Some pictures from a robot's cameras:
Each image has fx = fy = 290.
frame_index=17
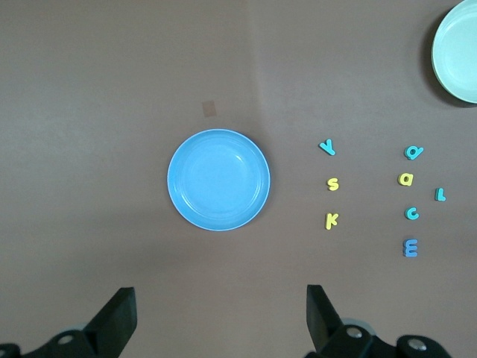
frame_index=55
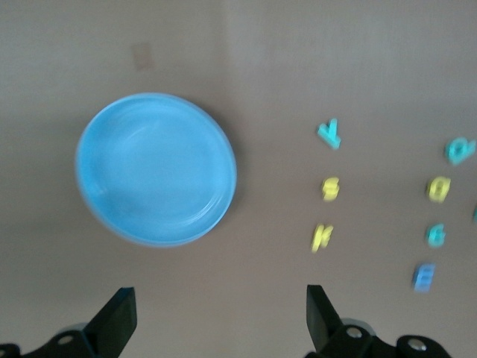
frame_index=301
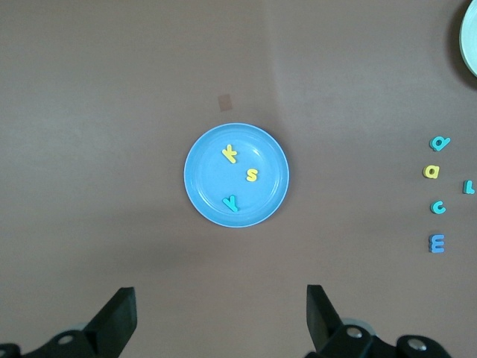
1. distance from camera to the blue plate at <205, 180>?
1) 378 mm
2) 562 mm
2) 562 mm
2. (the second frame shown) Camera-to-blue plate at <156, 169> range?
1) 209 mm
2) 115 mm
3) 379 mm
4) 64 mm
3) 379 mm
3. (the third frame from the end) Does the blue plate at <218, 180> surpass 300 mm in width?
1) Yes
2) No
2) No
